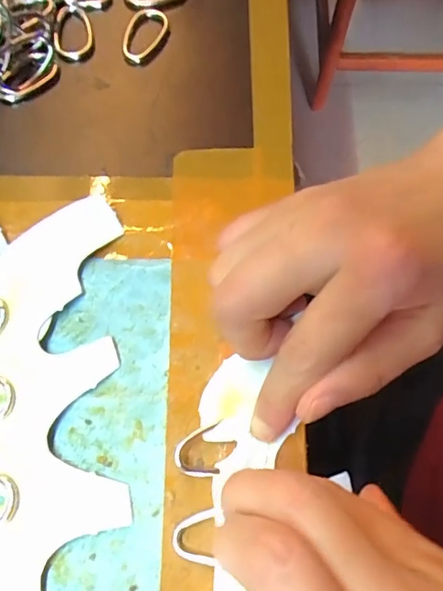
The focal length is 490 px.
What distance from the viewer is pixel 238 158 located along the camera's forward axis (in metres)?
0.234

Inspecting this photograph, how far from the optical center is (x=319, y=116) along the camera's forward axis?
3.630 ft

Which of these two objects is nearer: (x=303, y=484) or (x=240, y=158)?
(x=303, y=484)

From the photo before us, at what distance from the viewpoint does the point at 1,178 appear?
229 mm

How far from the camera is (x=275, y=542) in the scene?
114mm

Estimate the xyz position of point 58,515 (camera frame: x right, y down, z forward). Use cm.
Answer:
(-5.9, 8.0, 17.5)

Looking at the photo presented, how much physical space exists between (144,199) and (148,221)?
0.037 feet

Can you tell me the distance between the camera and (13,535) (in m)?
0.172

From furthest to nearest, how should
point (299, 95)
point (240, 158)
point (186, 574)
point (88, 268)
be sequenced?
point (299, 95) → point (240, 158) → point (88, 268) → point (186, 574)

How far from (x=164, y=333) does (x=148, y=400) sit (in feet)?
0.093

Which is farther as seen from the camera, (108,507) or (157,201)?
(157,201)

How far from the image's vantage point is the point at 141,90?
24.7cm

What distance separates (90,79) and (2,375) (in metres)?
0.152

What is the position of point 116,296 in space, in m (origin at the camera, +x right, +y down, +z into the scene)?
(-0.045, 0.001, 0.210)

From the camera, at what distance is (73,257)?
0.690ft

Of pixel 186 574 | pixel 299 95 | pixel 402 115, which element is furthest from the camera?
pixel 402 115

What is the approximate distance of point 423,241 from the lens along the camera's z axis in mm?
157

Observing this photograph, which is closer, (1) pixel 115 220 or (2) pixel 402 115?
(1) pixel 115 220

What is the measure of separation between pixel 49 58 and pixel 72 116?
3.1 cm

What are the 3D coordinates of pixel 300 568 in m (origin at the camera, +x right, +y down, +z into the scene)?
(0.018, 0.063, 0.111)

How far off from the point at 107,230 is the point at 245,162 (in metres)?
0.072

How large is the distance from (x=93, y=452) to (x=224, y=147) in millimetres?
148

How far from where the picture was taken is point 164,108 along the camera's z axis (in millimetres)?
248
